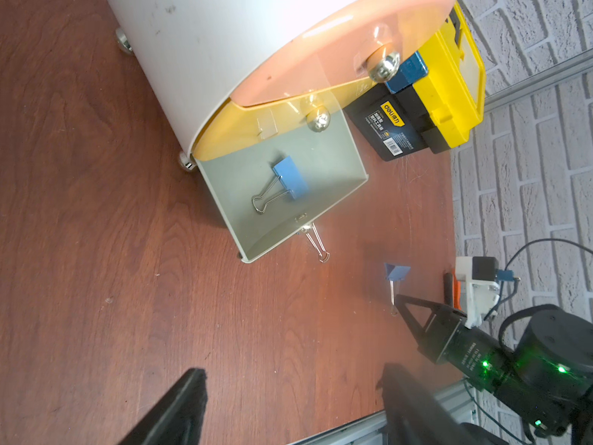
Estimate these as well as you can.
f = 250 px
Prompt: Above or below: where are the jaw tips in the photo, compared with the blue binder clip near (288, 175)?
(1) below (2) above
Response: 1

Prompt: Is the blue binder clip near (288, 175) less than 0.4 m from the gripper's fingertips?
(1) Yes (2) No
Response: 1

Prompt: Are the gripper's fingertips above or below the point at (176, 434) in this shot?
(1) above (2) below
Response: 1

